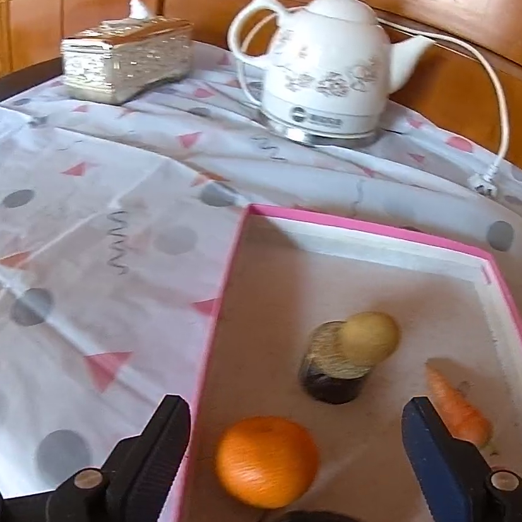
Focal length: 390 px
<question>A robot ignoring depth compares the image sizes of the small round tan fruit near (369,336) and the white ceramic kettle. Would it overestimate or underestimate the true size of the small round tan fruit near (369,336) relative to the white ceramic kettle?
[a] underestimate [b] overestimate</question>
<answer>b</answer>
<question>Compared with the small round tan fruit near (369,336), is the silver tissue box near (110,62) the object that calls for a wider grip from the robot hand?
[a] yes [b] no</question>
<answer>a</answer>
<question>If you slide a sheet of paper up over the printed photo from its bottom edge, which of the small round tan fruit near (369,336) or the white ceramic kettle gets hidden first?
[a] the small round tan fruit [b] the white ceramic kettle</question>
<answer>a</answer>
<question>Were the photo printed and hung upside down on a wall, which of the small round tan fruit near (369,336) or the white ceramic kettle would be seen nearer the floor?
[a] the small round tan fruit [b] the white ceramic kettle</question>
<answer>b</answer>
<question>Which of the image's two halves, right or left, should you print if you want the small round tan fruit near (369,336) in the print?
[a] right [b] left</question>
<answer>a</answer>
